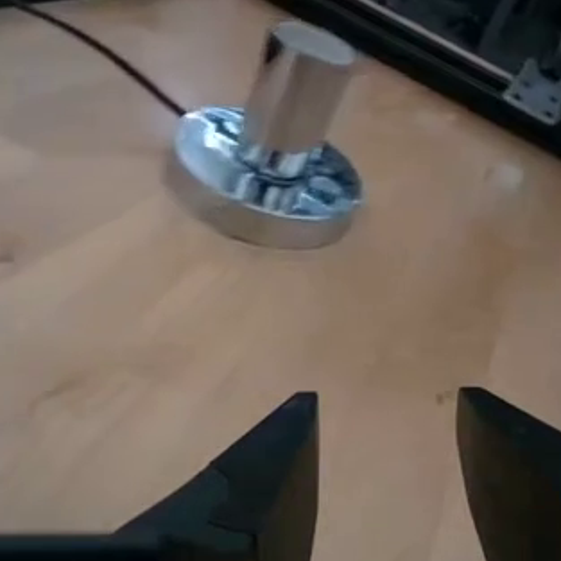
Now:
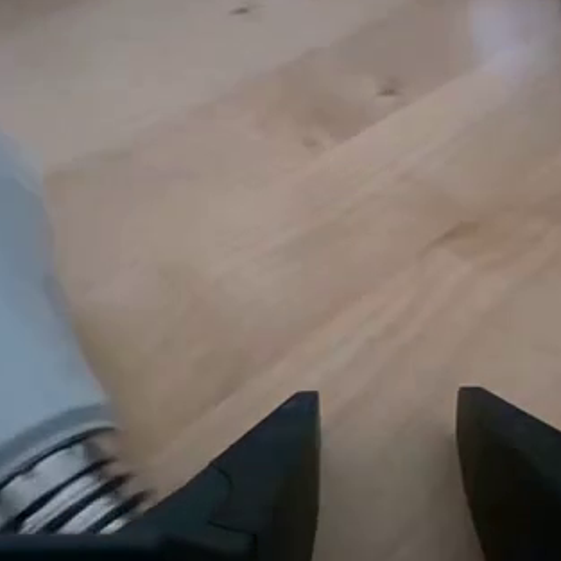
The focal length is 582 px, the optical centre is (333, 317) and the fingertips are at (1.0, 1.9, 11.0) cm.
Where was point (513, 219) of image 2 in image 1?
[107, 370]
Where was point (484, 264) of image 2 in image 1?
[82, 411]
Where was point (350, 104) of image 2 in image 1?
out of view
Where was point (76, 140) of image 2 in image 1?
out of view
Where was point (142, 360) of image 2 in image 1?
out of view
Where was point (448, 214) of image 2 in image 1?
[58, 369]
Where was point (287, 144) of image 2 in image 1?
out of view
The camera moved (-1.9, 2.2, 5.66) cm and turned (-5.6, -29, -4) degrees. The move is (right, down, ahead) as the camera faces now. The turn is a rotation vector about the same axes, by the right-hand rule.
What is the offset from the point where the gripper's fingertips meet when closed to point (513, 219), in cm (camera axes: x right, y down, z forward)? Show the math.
Match in image 1: (107, 370)
Lens distortion: small
Corrected for the turn = (107, 370) rotated by (5.6, 29, 4) degrees = (412, 306)
Shift in x = 412 − 513 = -101 px
Pixels from centre = 412 − 333 = 79 px
Depth = (focal length × move right − pixels from centre × move ahead) ÷ shift = (582 × (-1.9) − 79 × 5.66) ÷ (-101) = (-1105.8 − 447.14) ÷ (-101) = -1552.94 ÷ (-101) = 15.4 cm
Right of the camera = (x − centre x) × depth ÷ focal length = (513 − 333) × 15.4 ÷ 582 = 4.8 cm
Down from the camera = (y − centre y) × depth ÷ focal length = (219 − 317) × 15.4 ÷ 582 = -2.6 cm
Offset = (right, down, depth) − fingertips = (4.8, -2.6, 15.4) − (1.0, 1.9, 11.0) = (3.8, -4.5, 4.4) cm
If I closed now, would that point be between the fingertips? no
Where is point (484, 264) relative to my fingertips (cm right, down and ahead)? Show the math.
Match in image 1: (82, 411)
Lens distortion: small
Corrected for the turn = (82, 411) rotated by (5.6, 29, 4) degrees = (388, 341)
Shift in x = 388 − 484 = -96 px
Pixels from centre = 388 − 333 = 55 px
Depth = (focal length × move right − pixels from centre × move ahead) ÷ shift = (582 × (-1.9) − 55 × 5.66) ÷ (-96) = (-1105.8 − 311.3) ÷ (-96) = -1417.1 ÷ (-96) = 14.8 cm
Right of the camera = (x − centre x) × depth ÷ focal length = (484 − 333) × 14.8 ÷ 582 = 3.8 cm
Down from the camera = (y − centre y) × depth ÷ focal length = (264 − 317) × 14.8 ÷ 582 = -1.3 cm
Offset = (right, down, depth) − fingertips = (3.8, -1.3, 14.8) − (1.0, 1.9, 11.0) = (2.8, -3.2, 3.8) cm
If I closed now, would that point be between the fingertips? no
